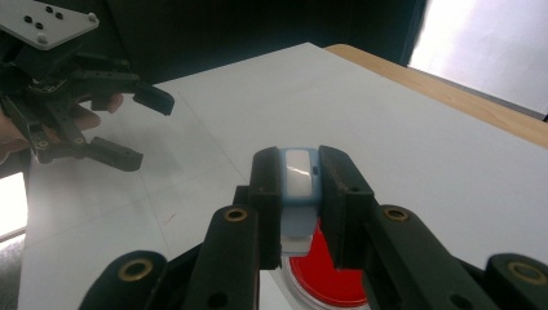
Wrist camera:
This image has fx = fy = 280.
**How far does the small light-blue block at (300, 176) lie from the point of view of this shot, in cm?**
Roughly 9 cm.

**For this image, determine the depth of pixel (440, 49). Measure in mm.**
It's about 1460 mm away.

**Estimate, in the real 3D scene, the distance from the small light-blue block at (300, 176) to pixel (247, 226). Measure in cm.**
~3 cm

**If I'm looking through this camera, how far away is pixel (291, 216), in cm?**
9 cm from the camera.

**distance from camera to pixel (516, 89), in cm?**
Around 130 cm.

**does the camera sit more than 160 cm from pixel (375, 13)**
No.

